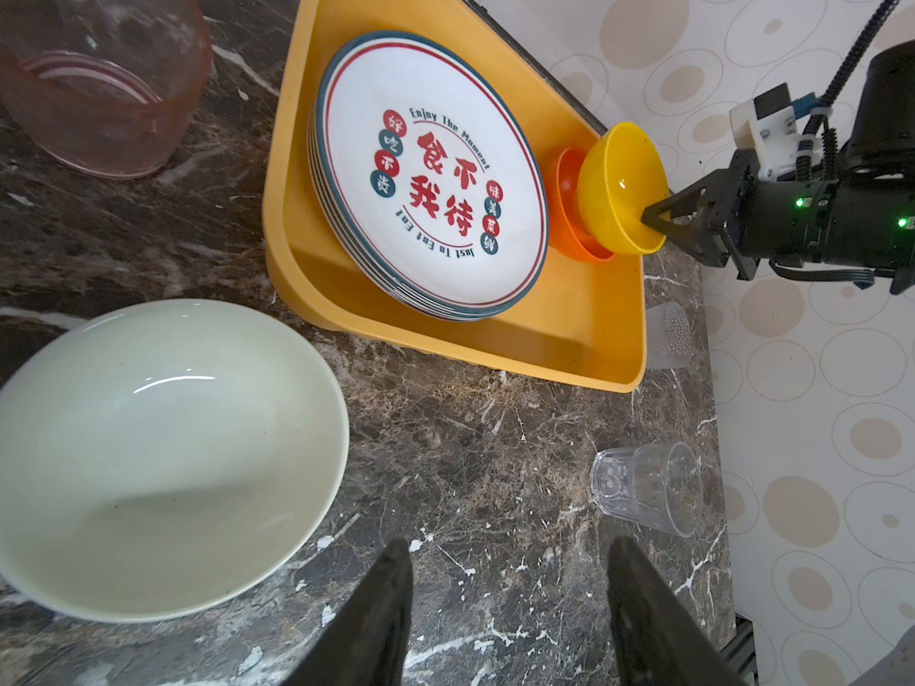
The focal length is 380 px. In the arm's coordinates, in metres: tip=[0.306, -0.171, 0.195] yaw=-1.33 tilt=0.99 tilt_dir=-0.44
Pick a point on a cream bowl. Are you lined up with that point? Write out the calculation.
Cream bowl: at (150, 452)
Going straight down, the gripper lands at: (318, 507)
Error right in the picture ~ -0.062 m
Error up in the picture ~ 0.024 m
Picture right, in the arm's axes = (cos(yaw), sin(yaw)) = (cos(-1.33), sin(-1.33)) = (0.238, -0.971)
Picture up, in the arm's axes = (-sin(yaw), cos(yaw)) = (0.971, 0.238)
Move = error right * picture right + error up * picture up = -0.062 * (0.238, -0.971) + 0.024 * (0.971, 0.238) = (0.009, 0.066) m
Goal = tip + move = (0.306, -0.171) + (0.009, 0.066) = (0.315, -0.105) m
Length of the move = sqrt(0.009**2 + 0.066**2) = 0.067 m
Lined up (within 0.02 m)? 0.067 >= 0.02, so no
